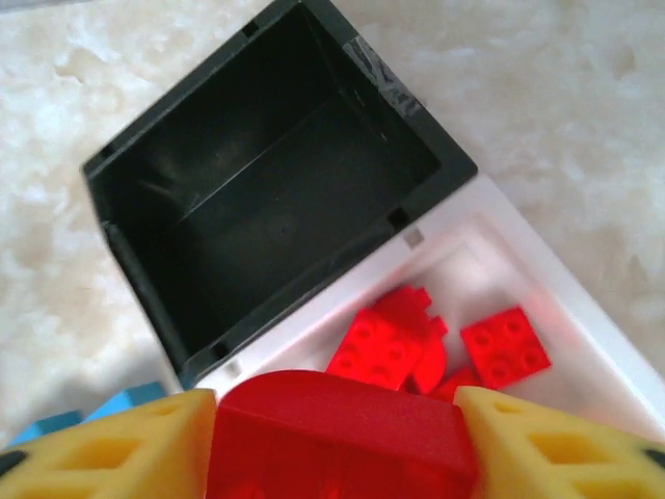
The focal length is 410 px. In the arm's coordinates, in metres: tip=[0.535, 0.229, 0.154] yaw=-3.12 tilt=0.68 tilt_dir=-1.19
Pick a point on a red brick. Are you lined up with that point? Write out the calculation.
Red brick: pixel (338, 430)
Where the gripper would land, going straight down: (335, 408)
Gap right in the image ≈ 0.006 m
Gap up in the image ≈ 0.000 m
Image right, in the arm's axes = (cos(yaw), sin(yaw)) = (cos(-3.12), sin(-3.12)) = (-1.000, -0.022)
Image up, in the arm's axes = (-sin(yaw), cos(yaw)) = (0.022, -1.000)
Move = gap right × image right + gap up × image up = 0.006 × (-1.000, -0.022) + 0.000 × (0.022, -1.000) = (-0.006, 0.000) m
Goal = tip + move = (0.535, 0.229) + (-0.006, 0.000) = (0.529, 0.229) m
Distance to move = √((-0.006)² + 0.000²) = 0.006 m
Lined up (within 0.02 m)? 0.006 < 0.02, so yes
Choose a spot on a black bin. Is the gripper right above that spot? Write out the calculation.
Black bin: pixel (281, 166)
Where the gripper would land, going straight down: (335, 408)
Gap right in the image ≈ -0.070 m
Gap up in the image ≈ 0.118 m
Image right, in the arm's axes = (cos(yaw), sin(yaw)) = (cos(-3.12), sin(-3.12)) = (-1.000, -0.022)
Image up, in the arm's axes = (-sin(yaw), cos(yaw)) = (0.022, -1.000)
Move = gap right × image right + gap up × image up = -0.070 × (-1.000, -0.022) + 0.118 × (0.022, -1.000) = (0.073, -0.116) m
Goal = tip + move = (0.535, 0.229) + (0.073, -0.116) = (0.608, 0.113) m
Distance to move = √(0.073² + (-0.116)²) = 0.137 m
Lined up (within 0.02 m)? 0.137 ≥ 0.02, so no
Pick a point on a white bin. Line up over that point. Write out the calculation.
White bin: pixel (472, 244)
Where the gripper would land, going straight down: (335, 408)
Gap right in the image ≈ 0.040 m
Gap up in the image ≈ 0.063 m
Image right, in the arm's axes = (cos(yaw), sin(yaw)) = (cos(-3.12), sin(-3.12)) = (-1.000, -0.022)
Image up, in the arm's axes = (-sin(yaw), cos(yaw)) = (0.022, -1.000)
Move = gap right × image right + gap up × image up = 0.040 × (-1.000, -0.022) + 0.063 × (0.022, -1.000) = (-0.039, -0.064) m
Goal = tip + move = (0.535, 0.229) + (-0.039, -0.064) = (0.496, 0.165) m
Distance to move = √((-0.039)² + (-0.064)²) = 0.075 m
Already lined up (within 0.02 m)? 0.075 ≥ 0.02, so no
